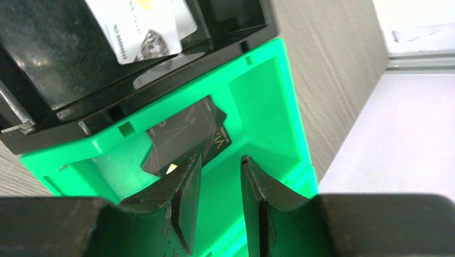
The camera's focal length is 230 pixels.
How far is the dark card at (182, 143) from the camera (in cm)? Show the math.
Actual size ≈ 9.1 cm
Edge pixels: (142, 166), (224, 120)
Apparent size = √((224 − 142)² + (166 − 120)²) = 94 px
Distance = focal length × actual size / apparent size = 230 × 9.1 / 94 = 22.3 cm
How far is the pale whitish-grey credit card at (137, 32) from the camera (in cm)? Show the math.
Actual size ≈ 7.2 cm
Edge pixels: (103, 32), (193, 32)
Apparent size = 193 − 103 = 90 px
Distance = focal length × actual size / apparent size = 230 × 7.2 / 90 = 18.4 cm
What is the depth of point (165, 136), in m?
0.209
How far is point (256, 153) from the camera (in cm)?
24.7
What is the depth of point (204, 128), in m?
0.230
